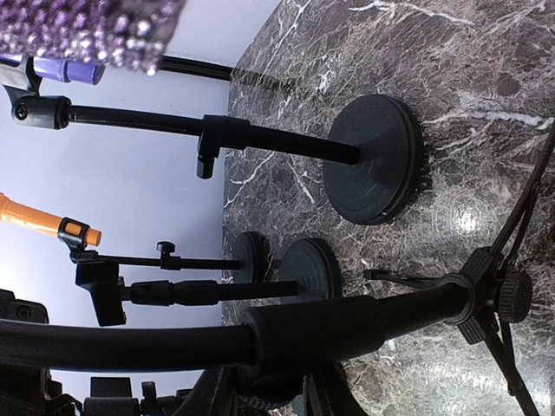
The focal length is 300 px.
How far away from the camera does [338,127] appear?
26.7 cm

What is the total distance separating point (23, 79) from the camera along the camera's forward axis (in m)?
0.131

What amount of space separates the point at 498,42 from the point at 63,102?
0.285m

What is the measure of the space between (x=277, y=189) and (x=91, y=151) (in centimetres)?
47.8

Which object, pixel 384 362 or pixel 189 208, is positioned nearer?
pixel 384 362

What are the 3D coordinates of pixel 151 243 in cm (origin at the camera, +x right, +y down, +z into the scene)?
(-27.1, 8.1, 64.2)

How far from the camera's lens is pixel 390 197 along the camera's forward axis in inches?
8.09

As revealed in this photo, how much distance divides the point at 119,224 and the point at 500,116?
2.249 ft

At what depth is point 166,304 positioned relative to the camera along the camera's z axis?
252mm

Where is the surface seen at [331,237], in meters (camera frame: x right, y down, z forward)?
(0.063, 0.030, 0.296)

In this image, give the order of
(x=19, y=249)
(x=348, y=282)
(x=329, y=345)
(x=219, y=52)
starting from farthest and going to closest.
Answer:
(x=219, y=52) → (x=19, y=249) → (x=348, y=282) → (x=329, y=345)

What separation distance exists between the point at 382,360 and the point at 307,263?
128 millimetres

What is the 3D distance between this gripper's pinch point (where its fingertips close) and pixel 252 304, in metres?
0.394

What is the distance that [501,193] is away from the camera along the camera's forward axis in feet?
0.458

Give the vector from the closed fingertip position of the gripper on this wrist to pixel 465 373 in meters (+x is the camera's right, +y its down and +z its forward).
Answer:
(0.127, 0.055, 0.050)

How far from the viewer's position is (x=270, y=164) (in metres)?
0.447

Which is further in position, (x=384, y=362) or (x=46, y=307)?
(x=46, y=307)

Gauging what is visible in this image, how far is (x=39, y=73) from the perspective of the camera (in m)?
0.136

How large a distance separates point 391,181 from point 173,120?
158mm

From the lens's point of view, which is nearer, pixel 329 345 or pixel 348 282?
pixel 329 345

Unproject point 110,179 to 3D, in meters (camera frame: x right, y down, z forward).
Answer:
(-0.366, -0.067, 0.616)

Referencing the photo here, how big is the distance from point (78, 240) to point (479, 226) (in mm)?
474

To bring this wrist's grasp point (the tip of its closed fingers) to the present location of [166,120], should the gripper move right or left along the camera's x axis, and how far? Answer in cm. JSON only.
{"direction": "left", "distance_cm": 6.7}

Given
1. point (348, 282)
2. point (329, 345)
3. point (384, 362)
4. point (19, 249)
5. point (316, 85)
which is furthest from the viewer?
point (19, 249)

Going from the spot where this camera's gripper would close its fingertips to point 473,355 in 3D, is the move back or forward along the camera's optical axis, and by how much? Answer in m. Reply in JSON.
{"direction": "forward", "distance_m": 0.049}

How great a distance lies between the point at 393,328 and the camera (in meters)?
0.083

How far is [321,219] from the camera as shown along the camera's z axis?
1.036ft
